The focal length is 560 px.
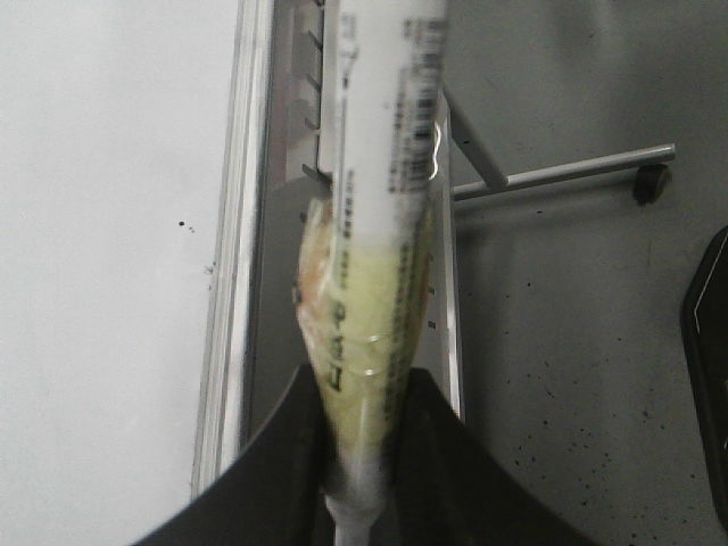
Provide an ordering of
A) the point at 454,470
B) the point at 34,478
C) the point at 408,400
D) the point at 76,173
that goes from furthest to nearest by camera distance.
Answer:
the point at 76,173, the point at 34,478, the point at 408,400, the point at 454,470

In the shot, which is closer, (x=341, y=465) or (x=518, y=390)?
(x=341, y=465)

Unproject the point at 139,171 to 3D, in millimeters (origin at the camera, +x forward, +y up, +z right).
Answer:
(278, 39, -111)

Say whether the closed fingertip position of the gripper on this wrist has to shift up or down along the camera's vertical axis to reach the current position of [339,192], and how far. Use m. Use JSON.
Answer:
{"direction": "up", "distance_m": 0.043}

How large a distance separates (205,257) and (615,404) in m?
0.88

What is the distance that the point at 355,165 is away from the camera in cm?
9.3

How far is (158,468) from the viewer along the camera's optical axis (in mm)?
246

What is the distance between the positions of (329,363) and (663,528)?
0.99m

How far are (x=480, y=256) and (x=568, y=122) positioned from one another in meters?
0.32

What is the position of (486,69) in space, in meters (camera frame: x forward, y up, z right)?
(1.263, 0.405, 0.272)

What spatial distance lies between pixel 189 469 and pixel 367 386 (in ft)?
0.57

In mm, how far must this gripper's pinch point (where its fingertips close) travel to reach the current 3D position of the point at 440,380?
541

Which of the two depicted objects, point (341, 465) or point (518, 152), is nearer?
point (341, 465)

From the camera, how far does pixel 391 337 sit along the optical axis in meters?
0.11

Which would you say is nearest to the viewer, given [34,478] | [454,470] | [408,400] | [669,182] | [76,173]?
[454,470]

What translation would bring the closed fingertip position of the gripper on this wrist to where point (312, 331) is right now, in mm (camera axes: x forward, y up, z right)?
(-5, 17, -10)

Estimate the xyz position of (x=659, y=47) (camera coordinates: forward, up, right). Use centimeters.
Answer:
(109.7, 39.3, 57.0)

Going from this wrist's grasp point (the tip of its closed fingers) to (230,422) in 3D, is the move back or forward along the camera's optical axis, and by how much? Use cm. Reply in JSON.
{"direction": "forward", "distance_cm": 13.7}

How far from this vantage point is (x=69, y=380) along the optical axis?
24.5 centimetres

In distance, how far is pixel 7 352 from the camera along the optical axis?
0.792ft

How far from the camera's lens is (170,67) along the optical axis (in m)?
0.30

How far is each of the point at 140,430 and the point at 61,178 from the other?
12.3 centimetres

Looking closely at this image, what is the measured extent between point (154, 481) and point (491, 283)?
36.78 inches

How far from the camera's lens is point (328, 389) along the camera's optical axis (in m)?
0.10

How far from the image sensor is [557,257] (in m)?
1.06

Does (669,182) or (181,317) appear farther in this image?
(669,182)

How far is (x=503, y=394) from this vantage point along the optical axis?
1.04m
